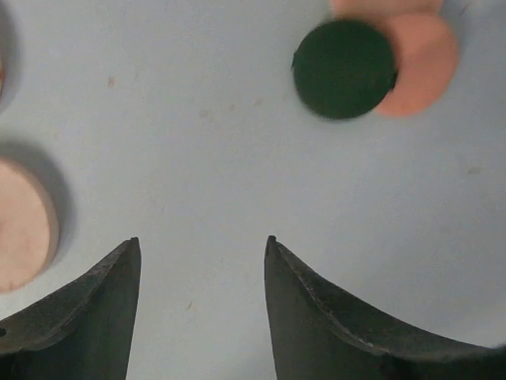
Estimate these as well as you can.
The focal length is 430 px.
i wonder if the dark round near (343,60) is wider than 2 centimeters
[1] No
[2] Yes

2

